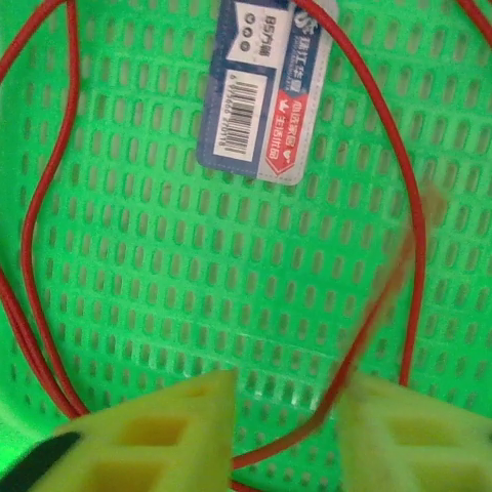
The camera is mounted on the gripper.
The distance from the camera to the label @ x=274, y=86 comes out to 0.12 m.
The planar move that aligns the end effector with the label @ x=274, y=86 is 0.00 m left and 0.06 m up.
